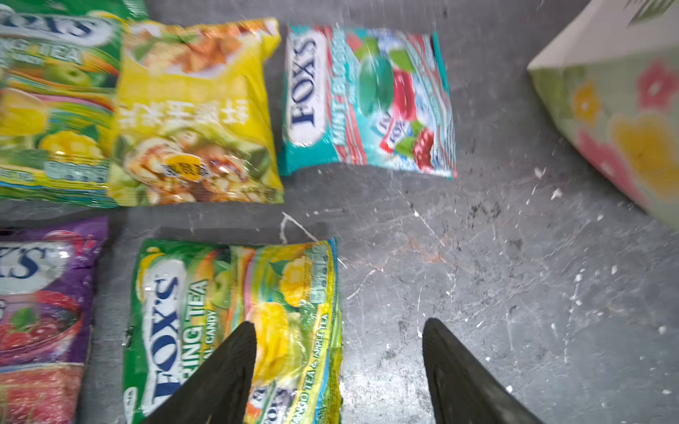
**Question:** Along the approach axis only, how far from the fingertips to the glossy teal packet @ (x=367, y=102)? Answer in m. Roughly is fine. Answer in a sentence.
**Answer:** The gripper's remaining advance to be level with the glossy teal packet @ (x=367, y=102) is 0.14 metres.

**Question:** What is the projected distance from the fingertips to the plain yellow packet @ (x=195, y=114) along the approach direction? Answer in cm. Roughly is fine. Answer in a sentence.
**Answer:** The approach depth from the fingertips to the plain yellow packet @ (x=195, y=114) is about 11 centimetres.

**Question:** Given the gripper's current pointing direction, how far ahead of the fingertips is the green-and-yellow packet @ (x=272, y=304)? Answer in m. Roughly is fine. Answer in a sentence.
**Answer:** Looking down the gripper's axis, the fingertips are behind the green-and-yellow packet @ (x=272, y=304) by 0.05 metres.

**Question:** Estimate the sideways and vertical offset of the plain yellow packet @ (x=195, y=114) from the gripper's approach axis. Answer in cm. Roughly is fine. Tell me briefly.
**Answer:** Shift 10 centimetres to the left and 6 centimetres up.

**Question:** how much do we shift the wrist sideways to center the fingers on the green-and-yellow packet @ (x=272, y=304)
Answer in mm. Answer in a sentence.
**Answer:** Relative to the jaws, the side-to-side position of the green-and-yellow packet @ (x=272, y=304) is 44 millimetres to the left.

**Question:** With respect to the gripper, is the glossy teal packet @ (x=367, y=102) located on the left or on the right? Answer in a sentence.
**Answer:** For alignment with the glossy teal packet @ (x=367, y=102), the direction of travel is right.

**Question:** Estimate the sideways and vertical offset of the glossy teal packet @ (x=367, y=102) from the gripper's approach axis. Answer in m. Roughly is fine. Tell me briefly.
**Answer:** Move 0.02 metres to the right and 0.07 metres up.

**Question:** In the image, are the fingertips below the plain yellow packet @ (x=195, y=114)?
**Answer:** Yes.

